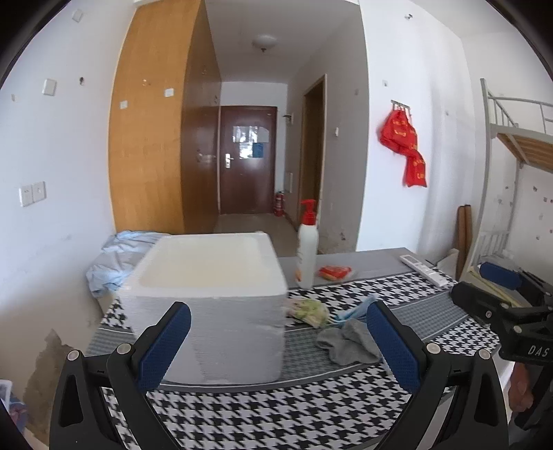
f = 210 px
Do you think the white foam box located at [207, 294] or the white remote located at [425, 270] is closer to the camera?
The white foam box
Do you think the red packet located at [335, 272] or the houndstooth table cloth located at [277, 412] is closer to the camera?
The houndstooth table cloth
Do you think pixel [133, 216] or the grey sock located at [349, 341] is closer to the camera?
The grey sock located at [349, 341]
Do you think the yellow-green patterned cloth located at [309, 310] or pixel [335, 278] is closer to the camera?
The yellow-green patterned cloth located at [309, 310]
